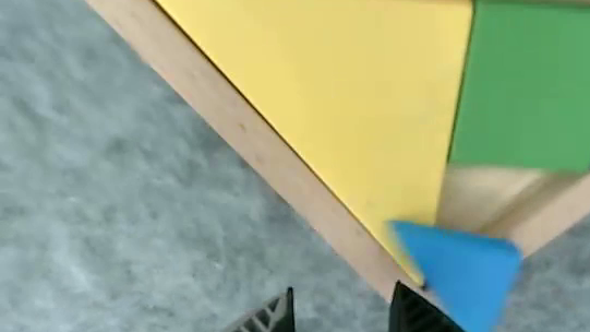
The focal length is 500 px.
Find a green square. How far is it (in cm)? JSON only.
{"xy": [540, 85], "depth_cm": 10.0}
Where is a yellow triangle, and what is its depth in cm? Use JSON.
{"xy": [349, 97], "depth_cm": 10.3}
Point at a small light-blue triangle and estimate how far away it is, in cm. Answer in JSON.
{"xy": [464, 276], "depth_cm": 11.7}
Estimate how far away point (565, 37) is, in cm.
9.5
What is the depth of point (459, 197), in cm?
11.7
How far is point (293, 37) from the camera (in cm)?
9.7
